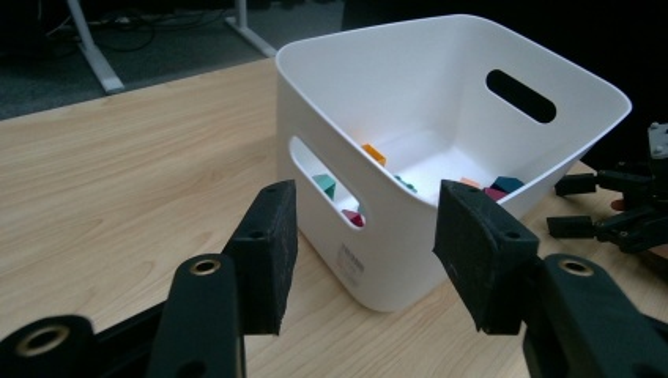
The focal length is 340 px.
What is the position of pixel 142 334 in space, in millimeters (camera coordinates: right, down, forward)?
(-35, 27, 62)

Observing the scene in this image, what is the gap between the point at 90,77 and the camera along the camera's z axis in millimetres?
1405

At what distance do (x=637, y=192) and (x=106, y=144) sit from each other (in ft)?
1.803

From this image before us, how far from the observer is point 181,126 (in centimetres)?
38.5

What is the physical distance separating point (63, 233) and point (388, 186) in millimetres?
273

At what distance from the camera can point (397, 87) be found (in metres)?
0.361

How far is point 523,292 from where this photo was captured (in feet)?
0.236

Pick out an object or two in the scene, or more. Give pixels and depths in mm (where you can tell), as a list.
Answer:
- bin (410, 205): 170 mm
- red block (353, 218)
- teal block (325, 185)
- orange block (374, 151)

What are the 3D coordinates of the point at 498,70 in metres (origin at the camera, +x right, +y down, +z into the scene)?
(0.185, -0.135, 0.383)

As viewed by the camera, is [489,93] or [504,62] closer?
[504,62]

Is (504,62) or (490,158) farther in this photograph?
(490,158)

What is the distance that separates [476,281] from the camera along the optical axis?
3.10 inches

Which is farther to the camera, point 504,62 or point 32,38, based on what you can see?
point 32,38

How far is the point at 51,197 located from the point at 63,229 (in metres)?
0.040

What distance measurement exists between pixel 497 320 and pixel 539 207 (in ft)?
1.246

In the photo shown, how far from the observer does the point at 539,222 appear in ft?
1.244

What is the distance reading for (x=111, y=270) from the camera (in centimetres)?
26.6

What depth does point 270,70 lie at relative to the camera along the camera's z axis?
494 mm
